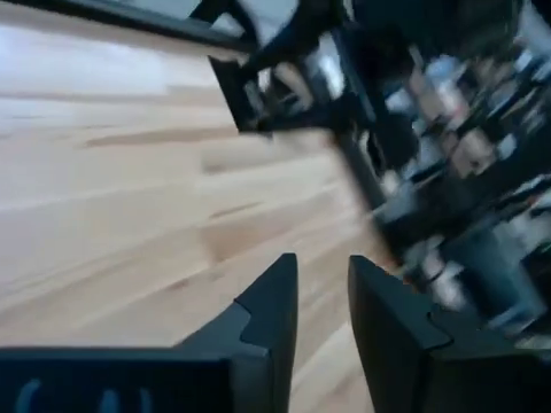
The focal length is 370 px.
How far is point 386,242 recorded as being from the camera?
0.648 metres

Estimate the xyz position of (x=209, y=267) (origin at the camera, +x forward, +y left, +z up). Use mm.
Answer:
(355, 62, -58)

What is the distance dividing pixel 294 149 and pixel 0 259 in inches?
15.62

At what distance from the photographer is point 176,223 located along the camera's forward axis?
351 mm

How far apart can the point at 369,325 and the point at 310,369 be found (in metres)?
0.338

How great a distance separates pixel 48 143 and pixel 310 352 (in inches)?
12.42

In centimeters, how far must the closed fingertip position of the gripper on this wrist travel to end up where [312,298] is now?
34.5

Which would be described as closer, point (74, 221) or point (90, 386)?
point (90, 386)

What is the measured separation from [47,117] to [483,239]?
1.998m

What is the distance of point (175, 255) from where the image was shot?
33.5 centimetres

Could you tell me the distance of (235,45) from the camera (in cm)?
55.4

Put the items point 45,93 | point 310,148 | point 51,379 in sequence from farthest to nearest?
point 310,148, point 45,93, point 51,379

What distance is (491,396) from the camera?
4.3 cm

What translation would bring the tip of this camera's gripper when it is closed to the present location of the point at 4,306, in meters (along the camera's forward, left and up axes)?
(0.126, 0.182, -0.042)

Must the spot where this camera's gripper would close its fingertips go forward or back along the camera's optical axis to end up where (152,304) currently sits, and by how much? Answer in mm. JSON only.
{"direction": "forward", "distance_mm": 192}

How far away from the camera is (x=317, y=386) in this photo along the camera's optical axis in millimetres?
385

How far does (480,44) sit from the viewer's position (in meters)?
0.260

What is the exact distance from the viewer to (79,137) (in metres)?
0.320

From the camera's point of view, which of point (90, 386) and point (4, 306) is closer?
point (90, 386)

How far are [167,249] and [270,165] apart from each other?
0.690 feet

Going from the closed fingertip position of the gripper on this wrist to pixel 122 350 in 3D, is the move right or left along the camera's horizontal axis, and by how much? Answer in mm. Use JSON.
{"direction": "left", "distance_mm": 30}

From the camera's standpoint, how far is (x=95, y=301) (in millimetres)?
272

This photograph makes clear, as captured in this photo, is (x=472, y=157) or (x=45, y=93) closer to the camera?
(x=45, y=93)

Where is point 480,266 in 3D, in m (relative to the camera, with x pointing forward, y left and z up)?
(1.866, -1.066, -0.314)

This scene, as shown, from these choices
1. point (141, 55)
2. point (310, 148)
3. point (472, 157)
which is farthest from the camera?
point (472, 157)

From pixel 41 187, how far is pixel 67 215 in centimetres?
2.6

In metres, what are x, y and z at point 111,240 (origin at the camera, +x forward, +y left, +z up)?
(0.300, 0.129, -0.027)
